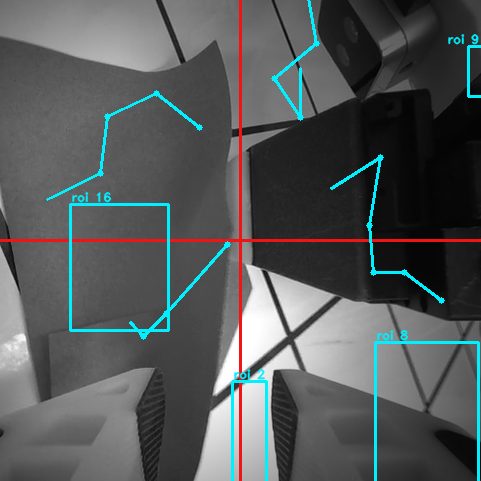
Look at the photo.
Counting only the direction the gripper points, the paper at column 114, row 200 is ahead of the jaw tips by 0.063 meters.
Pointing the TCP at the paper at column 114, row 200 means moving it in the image up.
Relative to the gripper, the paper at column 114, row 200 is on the left.
